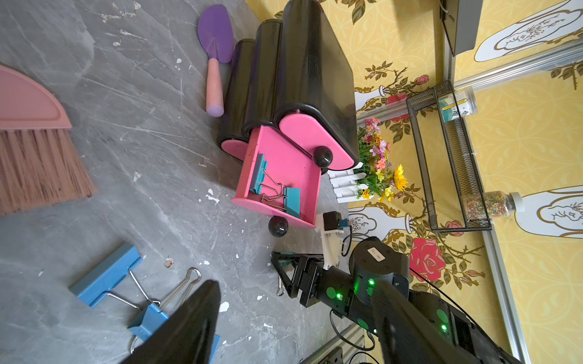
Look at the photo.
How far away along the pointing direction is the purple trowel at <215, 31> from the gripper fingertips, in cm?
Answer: The purple trowel at <215, 31>: 36.4 cm.
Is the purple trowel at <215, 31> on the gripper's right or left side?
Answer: Easy: left.
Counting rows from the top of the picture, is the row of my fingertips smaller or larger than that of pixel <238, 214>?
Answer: The row number is larger for the fingertips.
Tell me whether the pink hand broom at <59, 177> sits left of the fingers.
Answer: Yes.
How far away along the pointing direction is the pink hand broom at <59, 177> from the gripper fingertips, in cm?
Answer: 9.6 cm more.
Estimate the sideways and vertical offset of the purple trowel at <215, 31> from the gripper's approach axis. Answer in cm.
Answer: You'd move 13.5 cm left and 14.1 cm up.
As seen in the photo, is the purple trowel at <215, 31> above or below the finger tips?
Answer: In the photo, the purple trowel at <215, 31> is above the finger tips.
